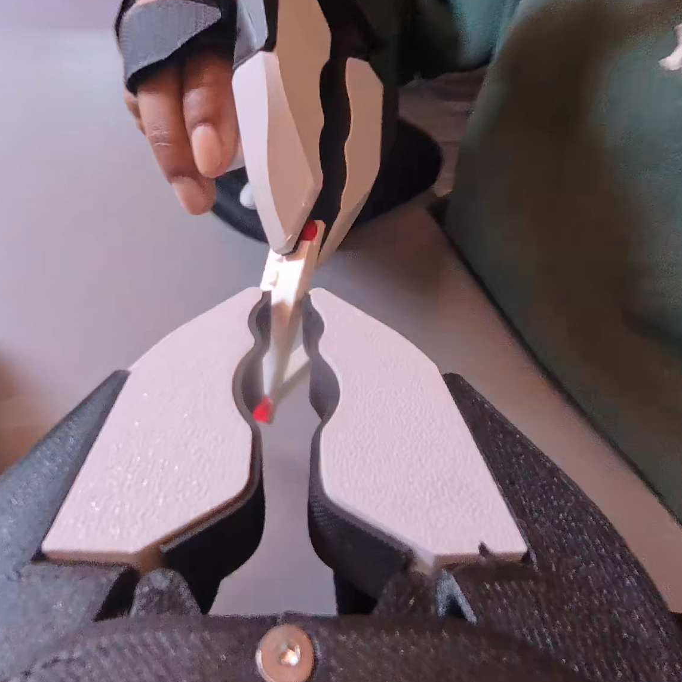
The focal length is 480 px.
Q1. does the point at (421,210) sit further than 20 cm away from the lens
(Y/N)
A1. Y.

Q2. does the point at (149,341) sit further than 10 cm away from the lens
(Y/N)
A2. Y.

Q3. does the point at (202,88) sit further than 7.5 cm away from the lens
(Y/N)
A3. Y.

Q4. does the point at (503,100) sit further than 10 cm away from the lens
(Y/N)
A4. Y.

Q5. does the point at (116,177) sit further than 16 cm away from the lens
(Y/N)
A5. Y.

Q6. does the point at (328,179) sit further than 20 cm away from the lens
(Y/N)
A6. N.

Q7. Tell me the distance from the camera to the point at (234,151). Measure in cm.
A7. 15.3 cm.

